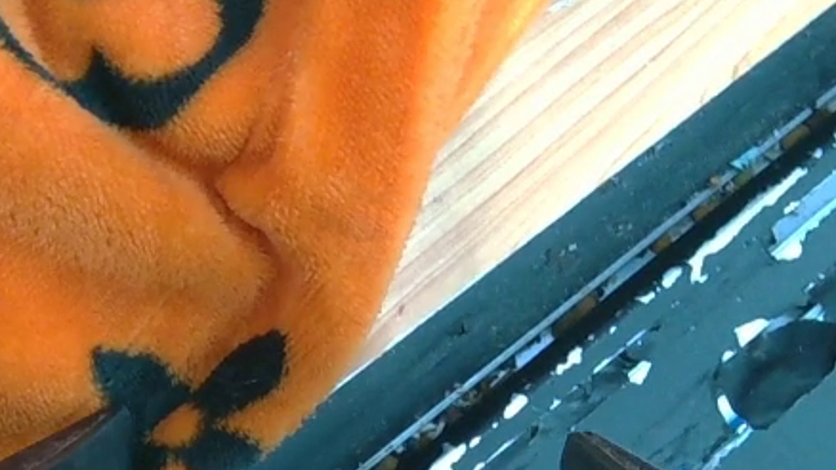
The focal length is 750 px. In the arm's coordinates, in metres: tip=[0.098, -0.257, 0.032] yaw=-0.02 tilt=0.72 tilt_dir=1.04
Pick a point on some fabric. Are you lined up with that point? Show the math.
Fabric: at (79, 148)
Spot straight below the gripper: (302, 401)
Offset right in the image ≈ -0.046 m
Offset up in the image ≈ 0.055 m
Image right, in the arm's axes = (cos(yaw), sin(yaw)) = (cos(-0.02), sin(-0.02)) = (1.000, -0.020)
Image up, in the arm's axes = (-sin(yaw), cos(yaw)) = (0.020, 1.000)
Move = offset right · image right + offset up · image up = -0.046 · (1.000, -0.020) + 0.055 · (0.020, 1.000) = (-0.045, 0.056) m
Goal = tip + move = (0.098, -0.257) + (-0.045, 0.056) = (0.053, -0.201) m
Distance to move = √((-0.045)² + 0.056²) = 0.072 m
Lined up (within 0.02 m)? 0.072 ≥ 0.02, so no
